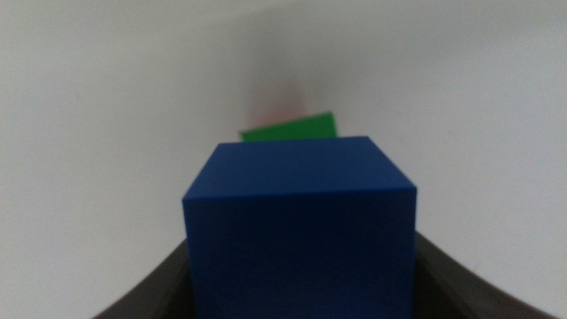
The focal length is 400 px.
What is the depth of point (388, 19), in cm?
30.3
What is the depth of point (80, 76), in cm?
29.4
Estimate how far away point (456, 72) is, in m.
0.303
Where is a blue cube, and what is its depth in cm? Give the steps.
Position in the image: (299, 205)
Edges: (186, 228), (414, 228)
Span in pixels = 414 − 186 = 228 px
Actual span ≈ 5.6 cm
Distance = focal length × actual span / span in pixels = 400 × 5.6 / 228 = 9.8 cm
